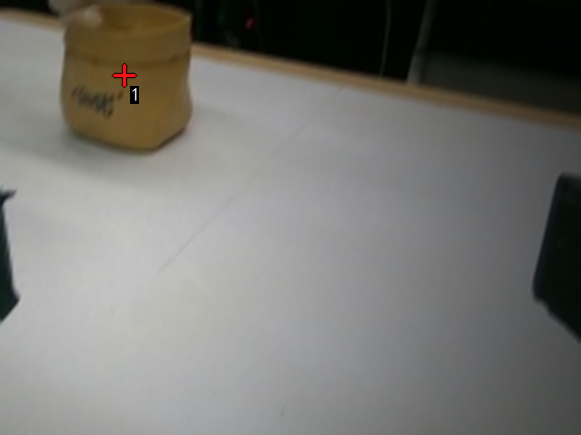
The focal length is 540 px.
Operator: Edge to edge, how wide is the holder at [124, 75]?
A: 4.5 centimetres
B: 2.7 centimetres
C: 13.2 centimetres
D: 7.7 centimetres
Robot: D
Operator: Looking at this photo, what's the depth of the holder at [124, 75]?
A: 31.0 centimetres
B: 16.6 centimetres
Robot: A
